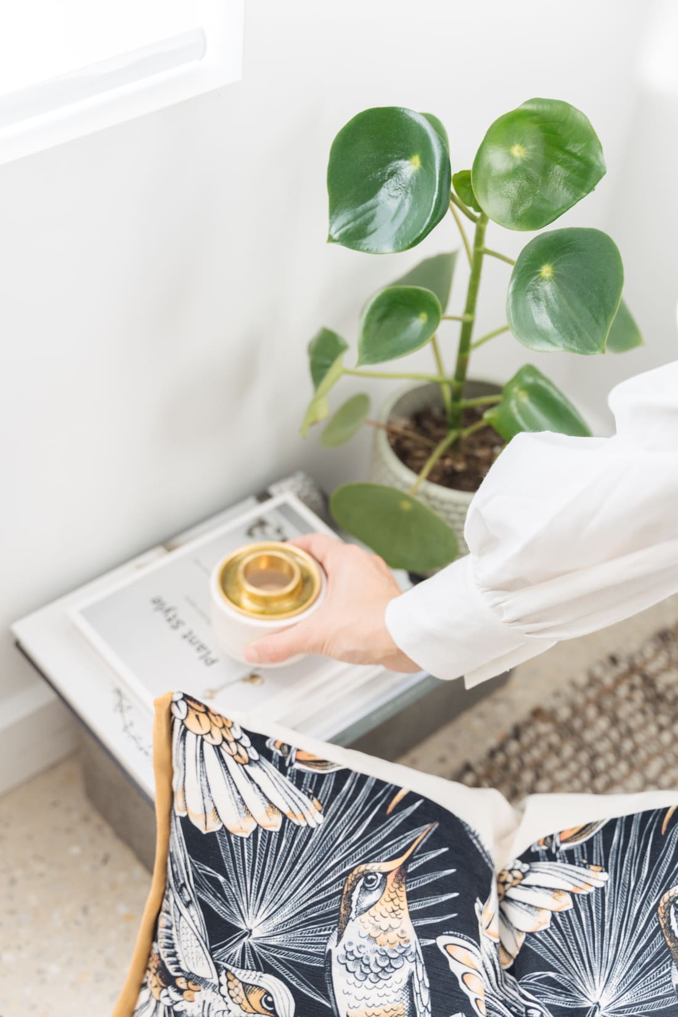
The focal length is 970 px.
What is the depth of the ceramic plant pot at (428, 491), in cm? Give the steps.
Edge pixels: (494, 383), (460, 554)
Real size ~ 21.7 cm
Apparent size = sqrt((494 - 460)**2 + (554 - 383)**2) = 174 px
Depth = focal length * real size / apparent size = 970 * 21.7 / 174 = 121.0 cm
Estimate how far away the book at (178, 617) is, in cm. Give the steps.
Edge pixels: (103, 659), (327, 527)
Real size ~ 28.9 cm
Apparent size = sqrt((327 - 103)**2 + (659 - 527)**2) = 260 px
Depth = focal length * real size / apparent size = 970 * 28.9 / 260 = 107.8 cm
